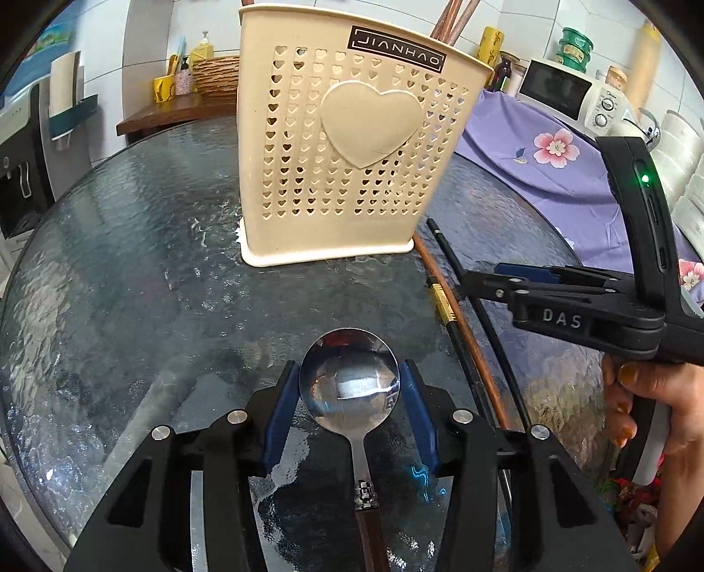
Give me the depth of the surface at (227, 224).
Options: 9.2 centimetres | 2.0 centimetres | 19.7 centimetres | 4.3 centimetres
19.7 centimetres
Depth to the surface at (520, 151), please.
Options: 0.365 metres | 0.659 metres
0.659 metres
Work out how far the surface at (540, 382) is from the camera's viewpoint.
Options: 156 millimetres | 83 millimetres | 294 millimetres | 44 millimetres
156 millimetres
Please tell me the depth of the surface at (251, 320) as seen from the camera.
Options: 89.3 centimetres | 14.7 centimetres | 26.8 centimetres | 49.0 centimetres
14.7 centimetres
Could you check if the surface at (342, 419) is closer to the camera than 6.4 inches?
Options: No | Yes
Yes
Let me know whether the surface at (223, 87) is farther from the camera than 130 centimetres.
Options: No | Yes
No
